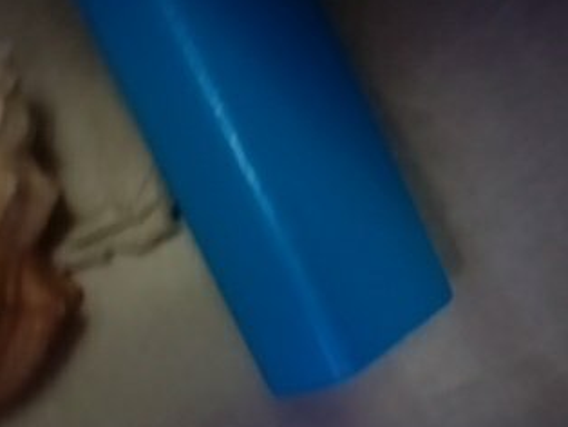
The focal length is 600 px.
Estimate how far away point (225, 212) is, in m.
0.071
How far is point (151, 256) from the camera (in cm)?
9.4
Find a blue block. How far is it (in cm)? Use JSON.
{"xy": [210, 26], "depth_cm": 6.7}
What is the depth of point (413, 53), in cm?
8.3
